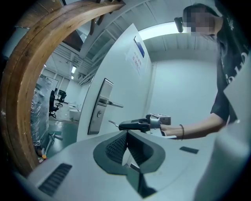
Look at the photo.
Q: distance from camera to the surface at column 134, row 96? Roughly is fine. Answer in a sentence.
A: In camera coordinates, the surface at column 134, row 96 has a depth of 0.62 m.
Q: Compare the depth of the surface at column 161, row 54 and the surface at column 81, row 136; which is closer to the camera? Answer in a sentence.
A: The surface at column 161, row 54 and the surface at column 81, row 136 differ in depth, and the closer of them is the surface at column 81, row 136.
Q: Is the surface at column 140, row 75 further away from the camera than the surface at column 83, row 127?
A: Yes
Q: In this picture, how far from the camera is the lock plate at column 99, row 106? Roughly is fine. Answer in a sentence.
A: In camera coordinates, the lock plate at column 99, row 106 has a depth of 0.32 m.
